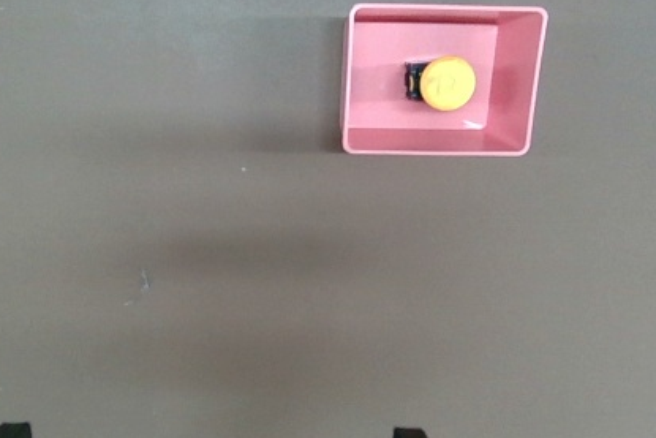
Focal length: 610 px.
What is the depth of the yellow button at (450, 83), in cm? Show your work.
Real size ≈ 3.9 cm
Opposite edges: (421, 83), (475, 83)
Size in pixels = 475 - 421 = 54 px
Distance = focal length * real size / size in pixels = 610 * 3.9 / 54 = 44.1 cm
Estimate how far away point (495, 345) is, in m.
0.596
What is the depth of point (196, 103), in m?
0.522
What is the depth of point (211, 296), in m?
0.575
